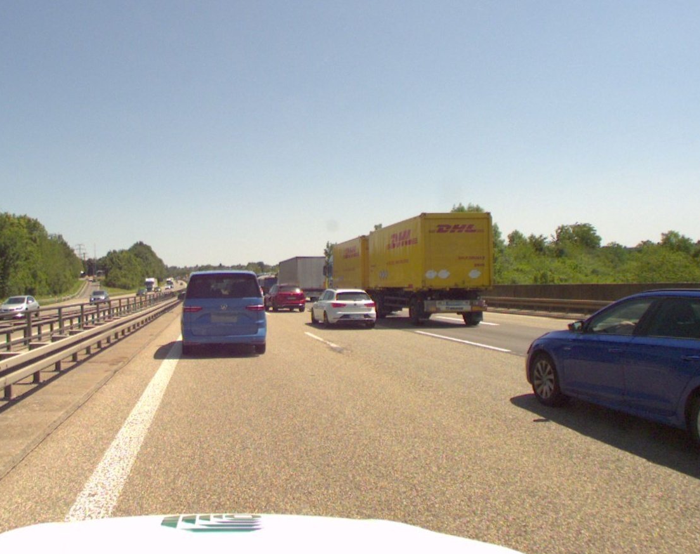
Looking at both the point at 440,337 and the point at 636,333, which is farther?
the point at 440,337

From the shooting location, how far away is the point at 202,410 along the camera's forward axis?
7213mm

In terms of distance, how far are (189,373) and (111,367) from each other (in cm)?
145

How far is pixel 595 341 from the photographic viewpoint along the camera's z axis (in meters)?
7.48

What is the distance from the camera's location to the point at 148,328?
20.2m

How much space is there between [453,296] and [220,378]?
16.5 m

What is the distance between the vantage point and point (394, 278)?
26.5 meters

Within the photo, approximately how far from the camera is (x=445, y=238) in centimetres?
2320

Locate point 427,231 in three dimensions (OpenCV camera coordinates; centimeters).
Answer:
(245, -159, 2307)

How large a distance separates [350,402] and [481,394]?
6.46 feet

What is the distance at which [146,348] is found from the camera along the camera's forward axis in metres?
14.5

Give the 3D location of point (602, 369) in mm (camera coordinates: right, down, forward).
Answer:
(2547, 971, 7375)

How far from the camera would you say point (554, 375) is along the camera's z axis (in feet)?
27.1

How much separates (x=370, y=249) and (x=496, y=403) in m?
23.8

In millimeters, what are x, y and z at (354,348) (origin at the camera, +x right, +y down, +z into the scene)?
(-44, 1672, 14893)

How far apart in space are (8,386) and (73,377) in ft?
5.82

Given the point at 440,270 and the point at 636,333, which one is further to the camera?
the point at 440,270

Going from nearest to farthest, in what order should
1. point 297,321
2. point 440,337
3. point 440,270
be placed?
point 440,337 → point 440,270 → point 297,321

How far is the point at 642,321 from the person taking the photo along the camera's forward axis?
7.36 m

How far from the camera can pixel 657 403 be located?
21.5 ft

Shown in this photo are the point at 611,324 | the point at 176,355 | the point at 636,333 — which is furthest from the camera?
the point at 176,355

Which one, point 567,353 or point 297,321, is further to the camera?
point 297,321

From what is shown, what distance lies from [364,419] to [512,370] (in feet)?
16.3
